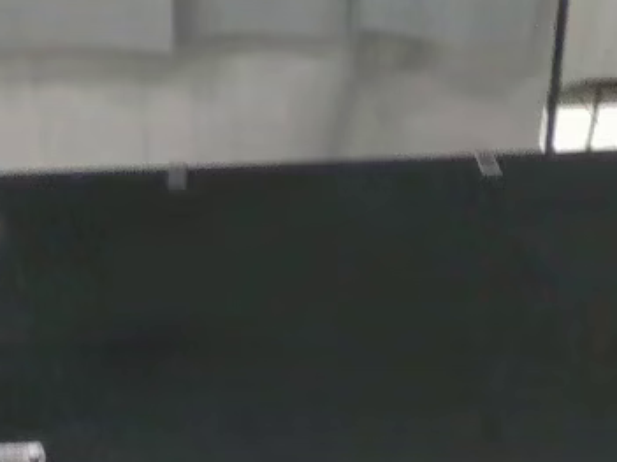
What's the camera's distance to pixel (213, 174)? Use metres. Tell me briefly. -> Relative to the camera, pixel (213, 174) sits at a depth of 1.027 m.
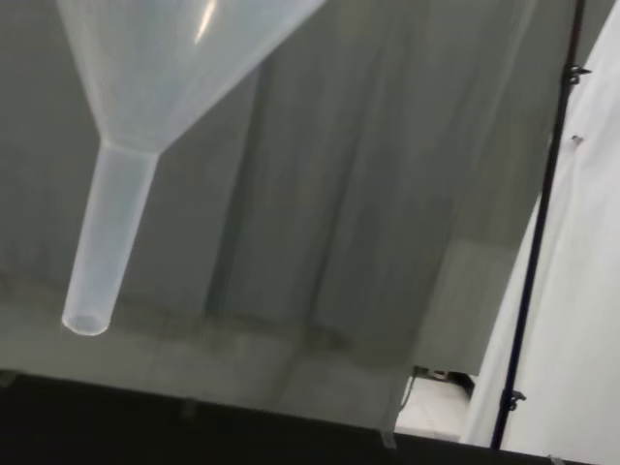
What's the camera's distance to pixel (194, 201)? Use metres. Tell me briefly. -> Relative to the camera, pixel (194, 201) sits at a depth of 1.078 m.
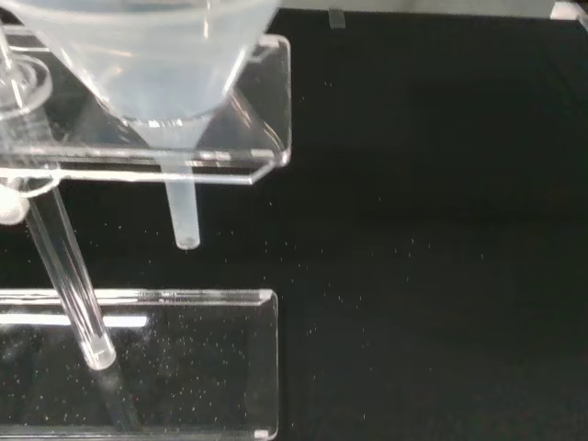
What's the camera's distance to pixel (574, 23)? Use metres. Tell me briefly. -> Relative to the camera, pixel (574, 23) sits at a depth of 0.652 m.
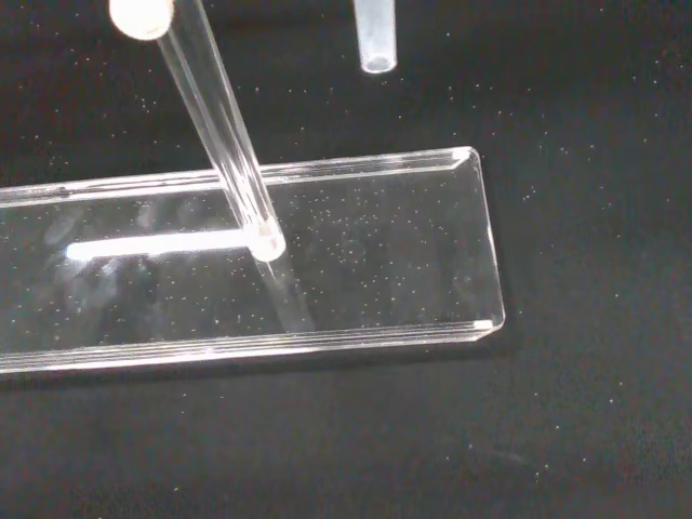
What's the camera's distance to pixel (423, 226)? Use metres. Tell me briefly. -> Relative to the camera, pixel (423, 226) sits at a depth of 0.297 m.
